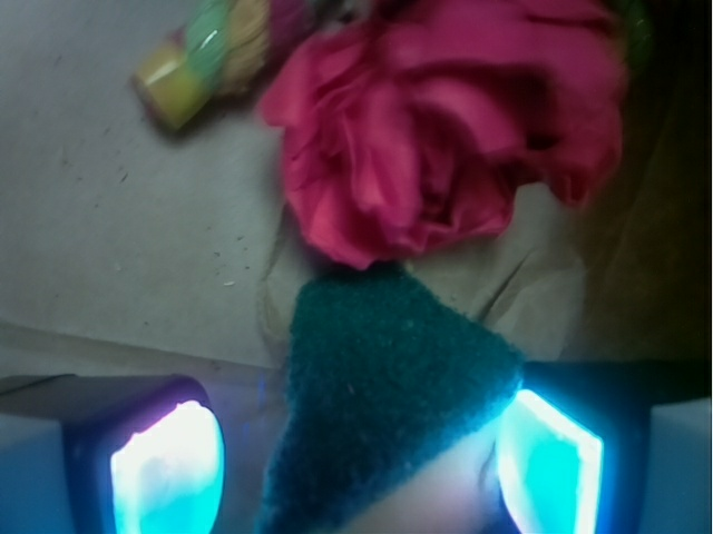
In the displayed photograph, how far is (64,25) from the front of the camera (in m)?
0.065

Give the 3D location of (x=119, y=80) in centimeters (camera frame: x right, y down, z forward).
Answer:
(-4.4, -3.9, 7.0)

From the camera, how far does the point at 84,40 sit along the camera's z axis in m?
0.067

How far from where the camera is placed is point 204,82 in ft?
0.225

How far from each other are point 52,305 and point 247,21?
67mm

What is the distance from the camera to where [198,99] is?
0.232 ft

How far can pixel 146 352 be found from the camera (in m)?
0.077

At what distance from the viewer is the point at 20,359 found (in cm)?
6.8

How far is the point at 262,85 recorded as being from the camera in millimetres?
80

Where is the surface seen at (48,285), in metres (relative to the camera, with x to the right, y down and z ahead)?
(-0.057, 0.003, 0.069)

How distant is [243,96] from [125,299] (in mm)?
50

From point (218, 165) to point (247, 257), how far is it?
0.021 m

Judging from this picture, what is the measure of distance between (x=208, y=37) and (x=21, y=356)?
0.072 metres

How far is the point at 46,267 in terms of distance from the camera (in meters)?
0.069

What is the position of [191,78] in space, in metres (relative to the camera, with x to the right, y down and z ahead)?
(-0.028, -0.037, 0.067)

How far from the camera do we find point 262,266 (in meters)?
0.085

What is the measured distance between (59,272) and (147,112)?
0.120 feet

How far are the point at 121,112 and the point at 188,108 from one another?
0.047 ft
